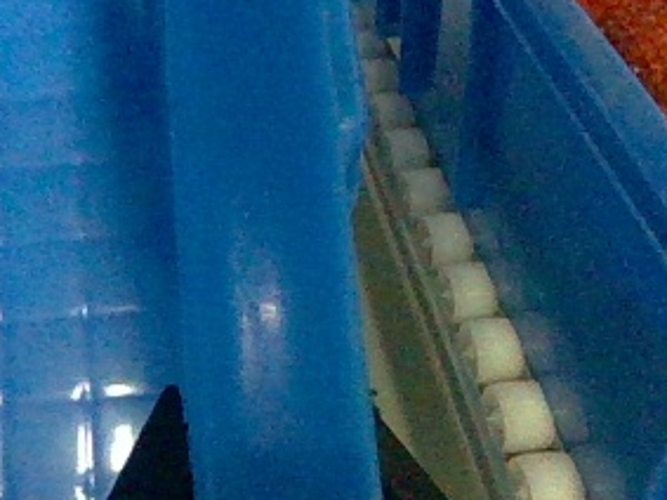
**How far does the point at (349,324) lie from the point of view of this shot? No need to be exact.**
The camera is 8 centimeters from the point at (349,324).

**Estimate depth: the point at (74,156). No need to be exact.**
25 centimeters from the camera.

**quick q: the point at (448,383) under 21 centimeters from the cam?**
Nope.

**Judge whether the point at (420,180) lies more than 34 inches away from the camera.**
Nope.

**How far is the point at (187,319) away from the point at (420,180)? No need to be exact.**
They're about 41 centimeters apart.

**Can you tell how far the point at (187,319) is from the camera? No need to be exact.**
Roughly 7 centimeters.

